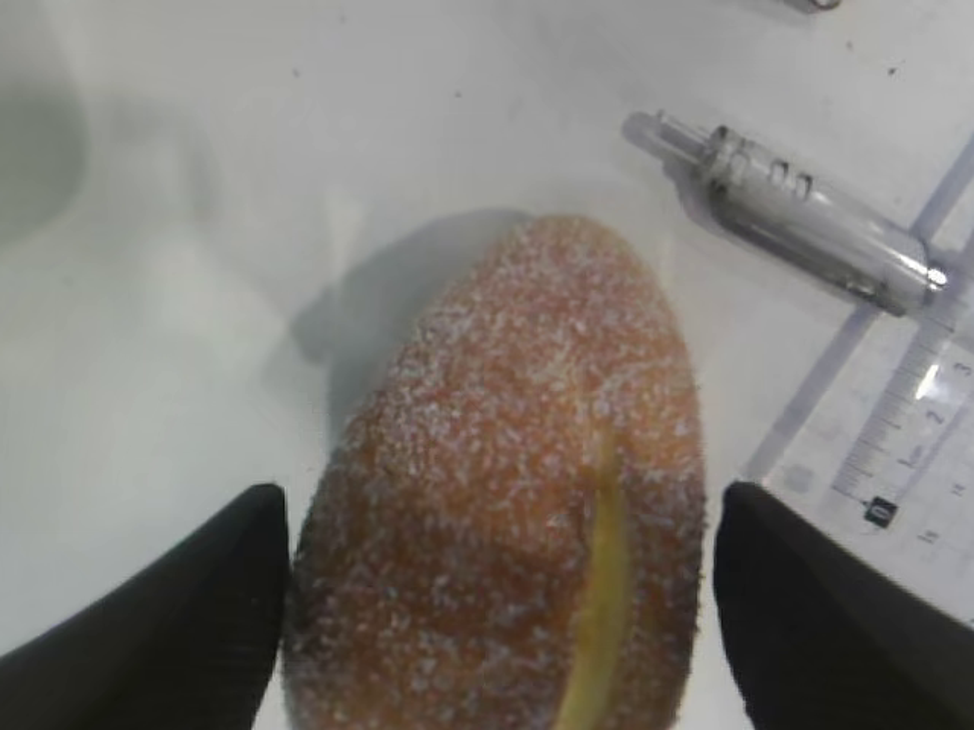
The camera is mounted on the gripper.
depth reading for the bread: 4 inches
